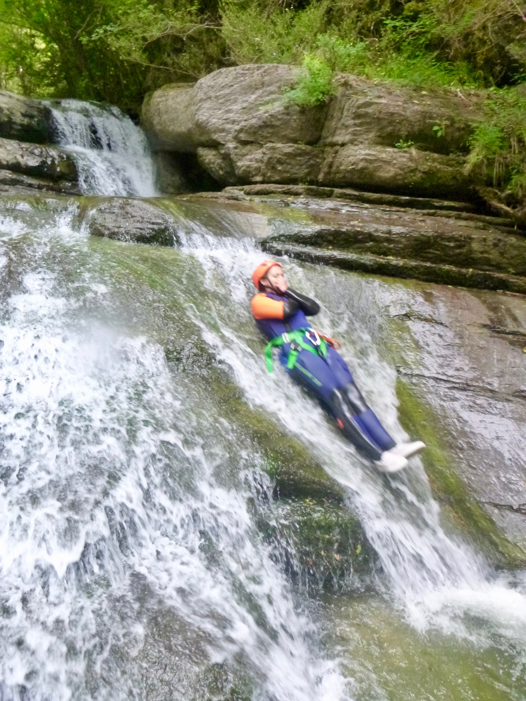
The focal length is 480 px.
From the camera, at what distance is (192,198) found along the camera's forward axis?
7.54 meters

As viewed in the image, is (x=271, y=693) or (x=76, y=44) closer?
(x=271, y=693)

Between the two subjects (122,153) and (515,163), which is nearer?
(515,163)

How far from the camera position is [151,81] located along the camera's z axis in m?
10.6

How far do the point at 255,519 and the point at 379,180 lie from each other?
16.9 ft

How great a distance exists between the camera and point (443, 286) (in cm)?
551

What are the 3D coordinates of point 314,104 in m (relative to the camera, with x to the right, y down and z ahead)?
(0.75, -3.57, 7.01)

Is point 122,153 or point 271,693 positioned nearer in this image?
point 271,693

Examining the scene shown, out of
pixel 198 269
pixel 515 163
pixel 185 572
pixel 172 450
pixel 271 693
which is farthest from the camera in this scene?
pixel 515 163

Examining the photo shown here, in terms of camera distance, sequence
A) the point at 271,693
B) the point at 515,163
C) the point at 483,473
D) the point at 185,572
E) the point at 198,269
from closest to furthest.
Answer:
the point at 271,693
the point at 185,572
the point at 483,473
the point at 198,269
the point at 515,163

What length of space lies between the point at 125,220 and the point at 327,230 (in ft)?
7.67

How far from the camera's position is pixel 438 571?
3197 mm

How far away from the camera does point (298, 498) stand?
3168 millimetres

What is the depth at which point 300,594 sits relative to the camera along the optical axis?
2.85m

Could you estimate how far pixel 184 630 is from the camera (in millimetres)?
2270

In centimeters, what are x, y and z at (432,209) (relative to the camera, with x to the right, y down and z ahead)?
(224, -187, 640)

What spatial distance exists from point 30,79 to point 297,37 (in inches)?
332

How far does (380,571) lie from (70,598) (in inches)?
72.4

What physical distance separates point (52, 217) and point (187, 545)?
166 inches

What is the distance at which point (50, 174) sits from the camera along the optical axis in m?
7.38

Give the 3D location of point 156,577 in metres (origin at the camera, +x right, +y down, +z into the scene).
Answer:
(-0.56, 1.19, 2.53)

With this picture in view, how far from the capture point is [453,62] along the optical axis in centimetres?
755

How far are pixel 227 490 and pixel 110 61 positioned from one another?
12.3 m
